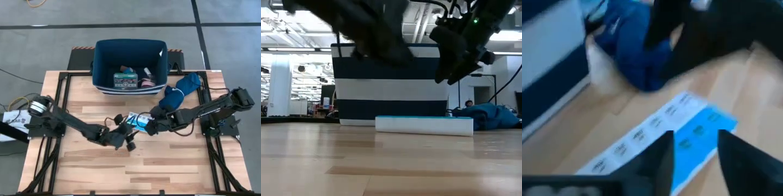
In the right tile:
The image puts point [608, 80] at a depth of 397 mm.
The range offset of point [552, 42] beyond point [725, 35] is 146 mm.
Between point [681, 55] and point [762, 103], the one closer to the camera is point [681, 55].
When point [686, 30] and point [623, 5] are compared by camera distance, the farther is point [623, 5].
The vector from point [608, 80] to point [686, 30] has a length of 276 mm.
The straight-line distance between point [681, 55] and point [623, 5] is 314 mm.
